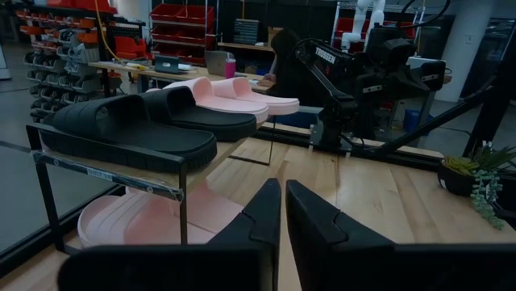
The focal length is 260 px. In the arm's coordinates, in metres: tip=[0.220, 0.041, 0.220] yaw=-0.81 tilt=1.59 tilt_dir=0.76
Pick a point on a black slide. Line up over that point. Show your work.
Black slide: pixel (174, 111)
Where the gripper would land: below the picture
Error right in the picture ≈ -0.137 m
Error up in the picture ≈ 0.292 m
Picture right, in the arm's axes = (cos(yaw), sin(yaw)) = (cos(-0.81), sin(-0.81)) = (0.689, -0.724)
Picture up, in the arm's axes = (-sin(yaw), cos(yaw)) = (0.724, 0.689)
Move = error right × picture right + error up × picture up = -0.137 × (0.689, -0.724) + 0.292 × (0.724, 0.689) = (0.117, 0.300) m
New position = tip + move = (0.220, 0.041) + (0.117, 0.300) = (0.337, 0.341) m
Distance to move = √(0.117² + 0.300²) = 0.322 m
Lined up before moving (within 0.02 m)? 0.322 ≥ 0.02, so no
